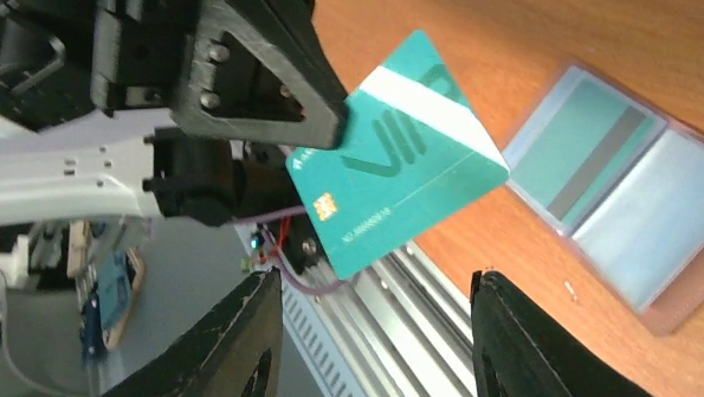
Operator: What is the projected distance from the fingertips to the teal credit card at (417, 157) along the approach direction?
Robot: 57 millimetres
Operator: How far sideways must you move the gripper to be aligned with the teal credit card at (417, 157)?
Robot: Right by 13 millimetres
